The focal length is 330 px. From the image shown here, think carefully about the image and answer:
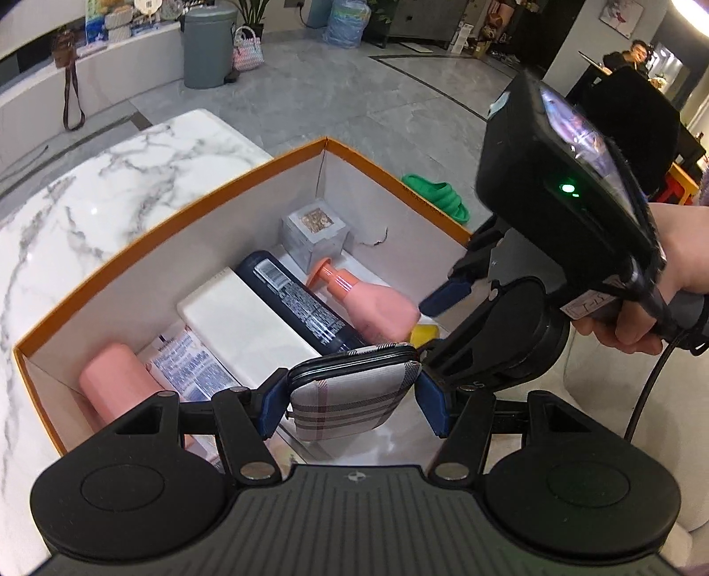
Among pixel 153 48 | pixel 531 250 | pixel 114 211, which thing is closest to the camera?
pixel 531 250

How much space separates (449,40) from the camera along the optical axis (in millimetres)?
2504

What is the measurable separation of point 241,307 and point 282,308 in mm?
35

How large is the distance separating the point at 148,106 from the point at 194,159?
1.182 m

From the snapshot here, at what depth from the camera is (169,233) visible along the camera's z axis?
7.13 inches

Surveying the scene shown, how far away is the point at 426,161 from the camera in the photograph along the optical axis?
1239mm

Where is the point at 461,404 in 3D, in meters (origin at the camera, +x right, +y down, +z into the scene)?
(0.034, 0.035, 0.099)

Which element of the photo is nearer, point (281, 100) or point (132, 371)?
point (132, 371)

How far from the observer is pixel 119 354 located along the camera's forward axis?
0.598ft

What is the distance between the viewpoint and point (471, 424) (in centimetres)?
7.8

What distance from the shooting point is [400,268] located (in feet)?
1.024

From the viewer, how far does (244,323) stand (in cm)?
25.6

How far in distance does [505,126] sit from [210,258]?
0.217 metres

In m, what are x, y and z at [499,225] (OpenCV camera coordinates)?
(0.101, -0.049, 0.216)

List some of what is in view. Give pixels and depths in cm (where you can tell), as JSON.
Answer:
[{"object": "plaid case", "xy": [355, 406], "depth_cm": 13.3}, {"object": "orange-rimmed white box", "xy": [248, 171]}]

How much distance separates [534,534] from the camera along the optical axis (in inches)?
1.50

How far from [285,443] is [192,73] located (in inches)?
63.89

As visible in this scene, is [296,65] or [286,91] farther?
[296,65]
